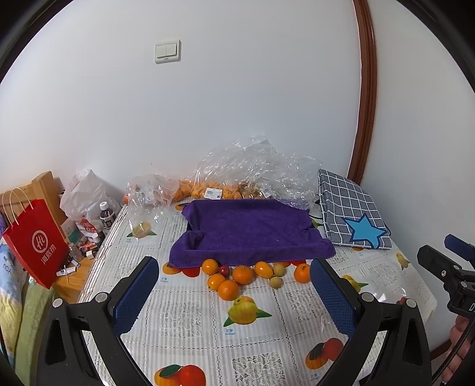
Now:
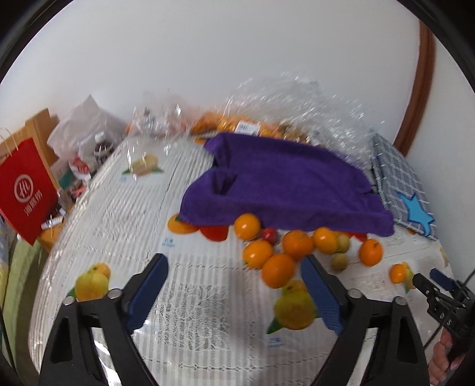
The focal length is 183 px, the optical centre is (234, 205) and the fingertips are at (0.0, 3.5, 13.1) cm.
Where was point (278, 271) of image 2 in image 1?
[227, 290]
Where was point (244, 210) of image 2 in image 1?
[207, 257]
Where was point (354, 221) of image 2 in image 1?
[292, 253]
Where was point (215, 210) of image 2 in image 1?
[190, 259]
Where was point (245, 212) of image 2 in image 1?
[208, 258]
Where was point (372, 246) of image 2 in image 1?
[301, 269]
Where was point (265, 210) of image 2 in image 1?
[221, 255]
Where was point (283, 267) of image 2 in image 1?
[230, 288]
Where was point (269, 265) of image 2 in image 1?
[221, 287]
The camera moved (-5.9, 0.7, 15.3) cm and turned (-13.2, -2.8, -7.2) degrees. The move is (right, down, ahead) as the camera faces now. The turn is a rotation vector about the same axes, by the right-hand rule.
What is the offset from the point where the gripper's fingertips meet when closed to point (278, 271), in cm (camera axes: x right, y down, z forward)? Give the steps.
Same point in image 1: (227, 290)
Lens distortion: too large to triangulate
Estimated depth ~ 17.9 cm
Right of the camera ~ 4.6 cm
Down from the camera ~ 6.9 cm
Offset = (right, down, depth) - fingertips = (4.6, 6.9, 17.9) - (0.0, 3.5, 13.1) = (4.6, 3.4, 4.8) cm
Between the fingers? no
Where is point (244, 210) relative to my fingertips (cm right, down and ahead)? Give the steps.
Same point in image 1: (207, 257)
Lens distortion: small
Without the rotation = (207, 257) rotated by (13.2, 2.8, 7.2) degrees = (213, 210)
Parallax in x = 213 - 244 = -31 px
Pixels from centre = 213 - 234 = -21 px
Depth = (focal length * move right - pixels from centre * move ahead) / parallax = (183 * (-5.9) - (-21) * 15.3) / (-31) = (-1079.7 - (-321.3)) / (-31) = -758.4 / (-31) = 24.5 cm
Right of the camera = (x - centre x) * depth / focal length = (244 - 234) * 24.5 / 183 = 1.3 cm
Down from the camera = (y - centre y) * depth / focal length = (210 - 205) * 24.5 / 183 = 0.7 cm
Offset = (right, down, depth) - fingertips = (1.3, 0.7, 24.5) - (0.0, 3.5, 13.1) = (1.3, -2.8, 11.4) cm
Between the fingers? no
